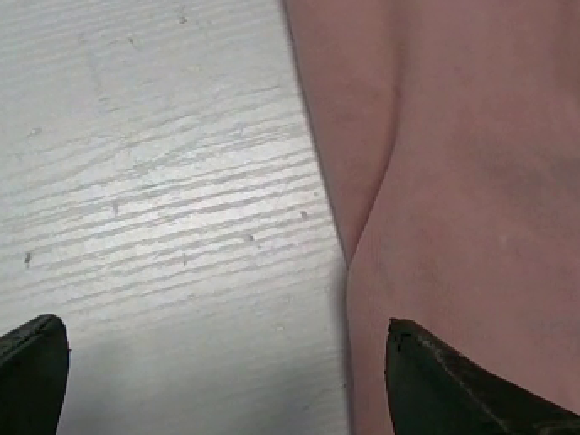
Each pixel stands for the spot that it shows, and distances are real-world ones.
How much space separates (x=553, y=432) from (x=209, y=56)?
163 mm

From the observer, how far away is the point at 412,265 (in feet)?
0.66

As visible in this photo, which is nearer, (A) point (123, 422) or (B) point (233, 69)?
(A) point (123, 422)

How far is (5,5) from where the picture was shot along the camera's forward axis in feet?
0.67

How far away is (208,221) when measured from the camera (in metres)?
0.20

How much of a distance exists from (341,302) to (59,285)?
8.7cm

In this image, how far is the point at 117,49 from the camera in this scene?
0.21 metres

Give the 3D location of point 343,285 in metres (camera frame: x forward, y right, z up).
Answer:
(0.210, 0.016, -0.022)

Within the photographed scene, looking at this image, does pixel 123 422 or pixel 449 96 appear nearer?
pixel 123 422

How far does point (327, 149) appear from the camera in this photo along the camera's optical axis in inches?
8.26

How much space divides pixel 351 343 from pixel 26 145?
0.12m

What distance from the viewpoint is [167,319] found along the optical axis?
0.653ft

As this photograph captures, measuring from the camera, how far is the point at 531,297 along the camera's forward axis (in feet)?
0.70

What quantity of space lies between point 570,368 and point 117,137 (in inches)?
6.30

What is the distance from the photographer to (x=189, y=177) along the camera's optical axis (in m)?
0.21

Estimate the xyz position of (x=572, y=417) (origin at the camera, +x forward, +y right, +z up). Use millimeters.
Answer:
(91, 39, -27)

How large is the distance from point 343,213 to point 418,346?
0.296 ft

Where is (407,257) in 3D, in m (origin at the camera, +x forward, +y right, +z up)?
(0.202, 0.035, -0.012)

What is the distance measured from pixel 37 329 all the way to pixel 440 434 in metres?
0.08

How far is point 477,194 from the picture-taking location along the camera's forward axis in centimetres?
21.3
